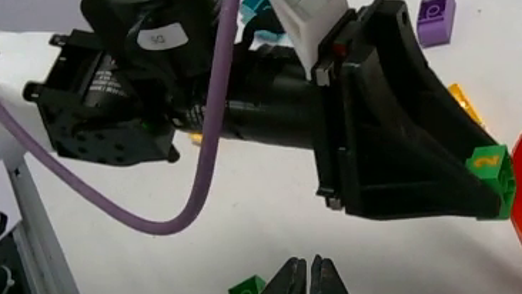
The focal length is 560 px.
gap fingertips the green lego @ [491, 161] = 8.0 in
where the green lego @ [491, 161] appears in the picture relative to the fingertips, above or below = above
